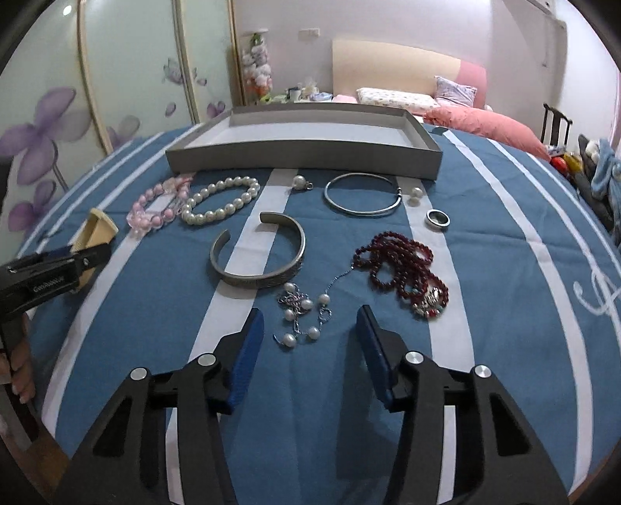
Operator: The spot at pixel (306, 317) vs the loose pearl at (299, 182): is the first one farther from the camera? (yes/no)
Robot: no
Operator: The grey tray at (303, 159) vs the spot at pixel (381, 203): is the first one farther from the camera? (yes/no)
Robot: yes
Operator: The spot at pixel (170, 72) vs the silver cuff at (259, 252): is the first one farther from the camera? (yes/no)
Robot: yes
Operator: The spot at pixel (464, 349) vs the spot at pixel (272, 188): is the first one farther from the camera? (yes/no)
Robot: no
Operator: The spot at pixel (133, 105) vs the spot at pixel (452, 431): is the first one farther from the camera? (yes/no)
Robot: yes
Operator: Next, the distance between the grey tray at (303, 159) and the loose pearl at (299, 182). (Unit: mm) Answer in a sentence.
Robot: The actual distance between the grey tray at (303, 159) and the loose pearl at (299, 182) is close to 40 mm.
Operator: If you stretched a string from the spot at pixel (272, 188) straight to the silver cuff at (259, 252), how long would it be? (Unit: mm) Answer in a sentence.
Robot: distance from the spot at pixel (272, 188) to the silver cuff at (259, 252) is roughly 83 mm
